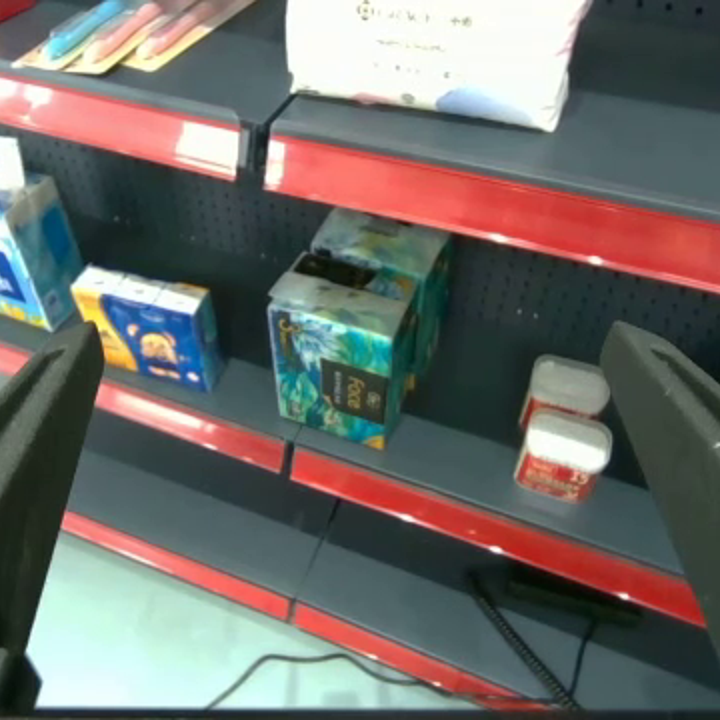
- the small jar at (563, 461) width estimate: 3.1 inches
